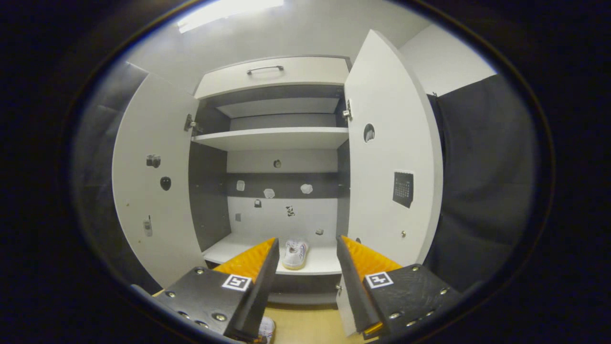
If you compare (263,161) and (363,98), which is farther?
(263,161)

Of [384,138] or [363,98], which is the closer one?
[384,138]

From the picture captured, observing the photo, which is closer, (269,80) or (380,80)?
(380,80)

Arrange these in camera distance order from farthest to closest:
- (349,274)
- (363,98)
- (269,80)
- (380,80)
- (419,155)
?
(269,80), (363,98), (380,80), (419,155), (349,274)

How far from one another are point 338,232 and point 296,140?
44.4 centimetres

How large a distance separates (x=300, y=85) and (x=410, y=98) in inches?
13.33

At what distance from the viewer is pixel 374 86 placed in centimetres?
18.6

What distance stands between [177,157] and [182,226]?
220 mm

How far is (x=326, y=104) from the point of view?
0.517 m

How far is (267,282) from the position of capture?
3.12 inches

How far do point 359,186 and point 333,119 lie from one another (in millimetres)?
445

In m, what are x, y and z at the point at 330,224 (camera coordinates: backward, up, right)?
(-0.636, -0.244, 0.102)

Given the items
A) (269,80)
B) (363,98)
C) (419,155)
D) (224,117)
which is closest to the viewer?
(419,155)

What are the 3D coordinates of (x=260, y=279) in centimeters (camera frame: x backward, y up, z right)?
(-7.0, -7.2, -2.8)

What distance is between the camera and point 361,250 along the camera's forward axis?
10.8 centimetres

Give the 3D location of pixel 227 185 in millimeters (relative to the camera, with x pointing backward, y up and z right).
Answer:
(-642, -52, -365)

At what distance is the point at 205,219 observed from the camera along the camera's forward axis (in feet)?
1.449

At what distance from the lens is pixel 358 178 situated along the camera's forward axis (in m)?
0.303

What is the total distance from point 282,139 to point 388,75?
0.382m

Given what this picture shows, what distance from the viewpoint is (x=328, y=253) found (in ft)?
1.606

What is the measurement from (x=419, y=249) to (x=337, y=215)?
539 millimetres

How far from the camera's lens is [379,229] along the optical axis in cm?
19.3

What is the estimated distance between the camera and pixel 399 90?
0.420 feet
